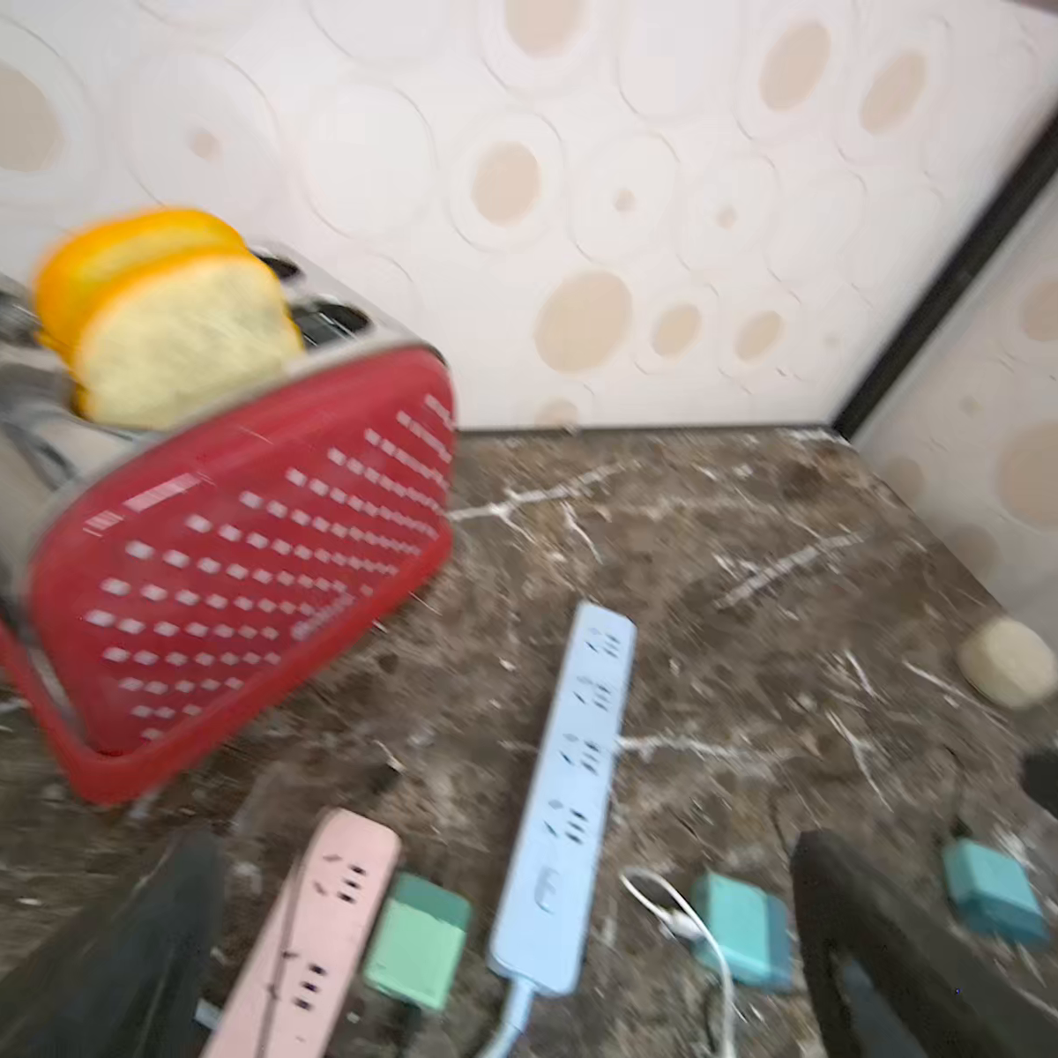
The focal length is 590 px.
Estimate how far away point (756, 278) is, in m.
0.622
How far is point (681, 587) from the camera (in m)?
0.525
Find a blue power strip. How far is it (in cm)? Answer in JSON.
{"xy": [538, 938], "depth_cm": 30.1}
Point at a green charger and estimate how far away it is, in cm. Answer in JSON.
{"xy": [414, 953], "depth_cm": 28.7}
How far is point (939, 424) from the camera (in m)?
0.718
